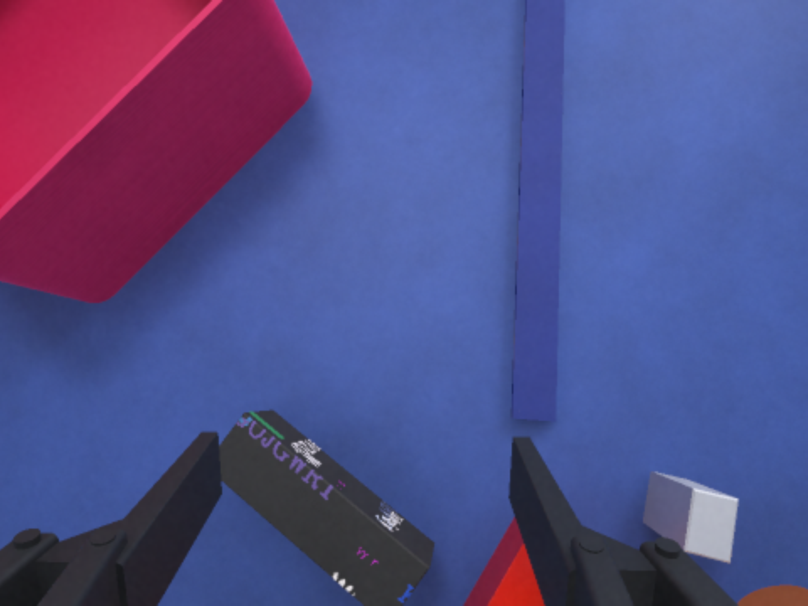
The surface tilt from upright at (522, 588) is 90 deg.
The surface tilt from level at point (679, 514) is 90 deg.
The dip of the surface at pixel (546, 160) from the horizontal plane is 0 deg.
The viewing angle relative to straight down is 11 deg.
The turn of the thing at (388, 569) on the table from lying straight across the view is 37 deg.
